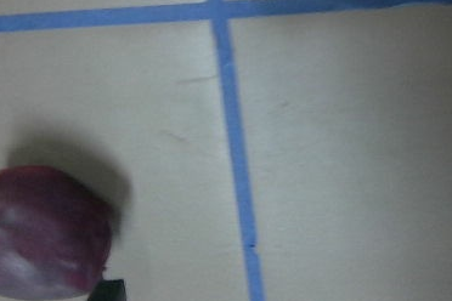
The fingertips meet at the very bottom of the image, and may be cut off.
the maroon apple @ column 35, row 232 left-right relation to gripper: left
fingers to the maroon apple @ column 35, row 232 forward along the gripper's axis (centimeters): 14.1
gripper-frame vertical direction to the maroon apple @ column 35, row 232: down
